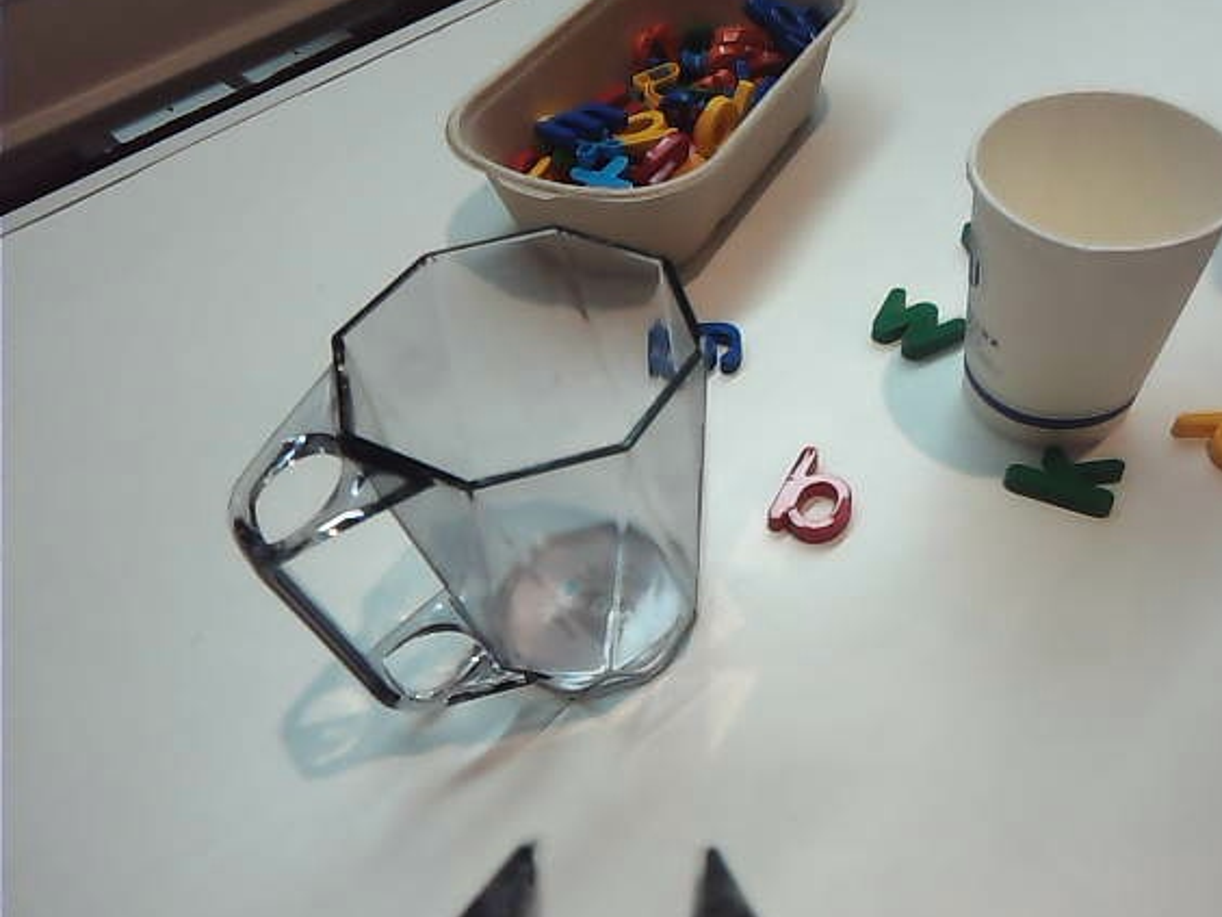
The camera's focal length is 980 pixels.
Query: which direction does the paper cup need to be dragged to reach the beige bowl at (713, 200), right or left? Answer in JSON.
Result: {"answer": "left"}
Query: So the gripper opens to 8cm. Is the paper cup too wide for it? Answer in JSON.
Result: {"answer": false}
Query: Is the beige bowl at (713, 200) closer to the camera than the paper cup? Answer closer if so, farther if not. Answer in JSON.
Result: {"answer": "farther"}
